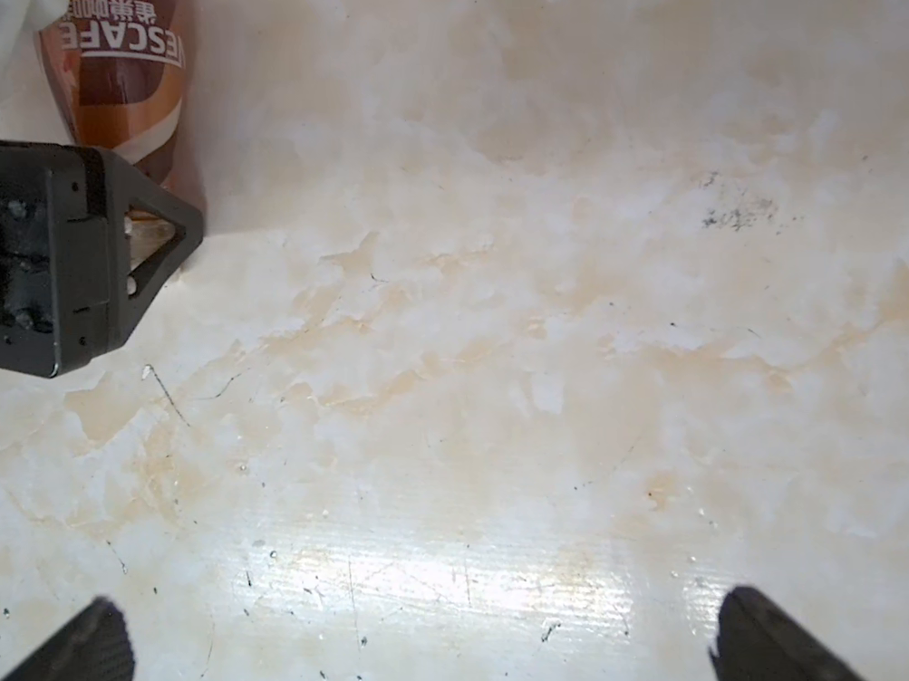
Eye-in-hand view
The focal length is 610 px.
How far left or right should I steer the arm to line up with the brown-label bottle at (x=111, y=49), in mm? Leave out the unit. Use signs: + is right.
-119
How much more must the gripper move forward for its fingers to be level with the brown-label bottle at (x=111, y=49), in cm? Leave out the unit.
19.4
